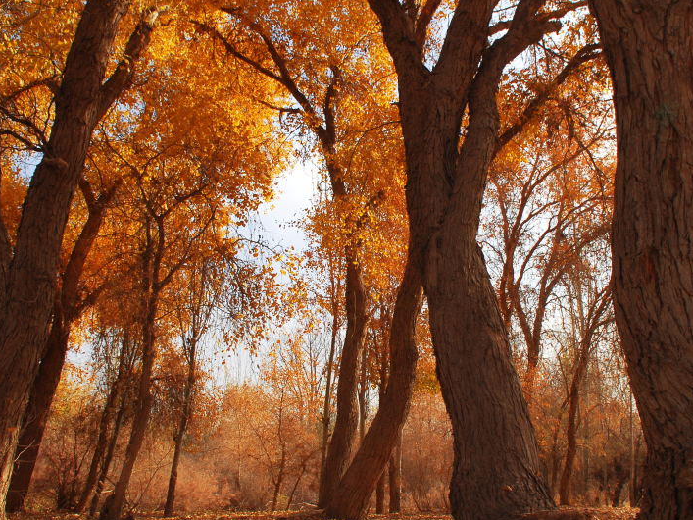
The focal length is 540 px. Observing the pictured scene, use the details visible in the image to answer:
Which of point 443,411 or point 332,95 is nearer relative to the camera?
point 332,95

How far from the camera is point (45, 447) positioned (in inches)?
575

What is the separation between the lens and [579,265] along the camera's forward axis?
14.0 meters

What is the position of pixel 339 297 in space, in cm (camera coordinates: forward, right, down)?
(1403, -14, 97)

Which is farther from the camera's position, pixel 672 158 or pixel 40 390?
pixel 40 390

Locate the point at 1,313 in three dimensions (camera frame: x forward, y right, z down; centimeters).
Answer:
(549, -324, 51)

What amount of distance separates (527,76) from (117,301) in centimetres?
805

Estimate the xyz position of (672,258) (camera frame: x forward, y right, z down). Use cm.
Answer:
(235, 148, -1)

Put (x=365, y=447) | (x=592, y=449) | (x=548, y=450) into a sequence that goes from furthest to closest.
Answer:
(x=592, y=449), (x=548, y=450), (x=365, y=447)

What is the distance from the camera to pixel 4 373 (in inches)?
208

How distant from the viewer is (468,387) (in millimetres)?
3890

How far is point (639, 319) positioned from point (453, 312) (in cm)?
176

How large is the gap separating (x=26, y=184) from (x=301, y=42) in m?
7.10

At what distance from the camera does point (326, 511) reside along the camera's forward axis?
8021 millimetres

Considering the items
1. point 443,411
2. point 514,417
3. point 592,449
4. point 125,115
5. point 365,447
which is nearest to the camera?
point 514,417

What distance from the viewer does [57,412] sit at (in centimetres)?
1507

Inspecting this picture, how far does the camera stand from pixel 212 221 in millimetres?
11284

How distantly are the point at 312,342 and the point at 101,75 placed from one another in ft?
49.2

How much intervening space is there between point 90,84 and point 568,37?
636cm

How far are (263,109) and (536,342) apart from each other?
10817mm

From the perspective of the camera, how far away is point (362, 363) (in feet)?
44.8

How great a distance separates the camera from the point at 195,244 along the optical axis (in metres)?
11.0

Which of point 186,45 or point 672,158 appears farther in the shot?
point 186,45
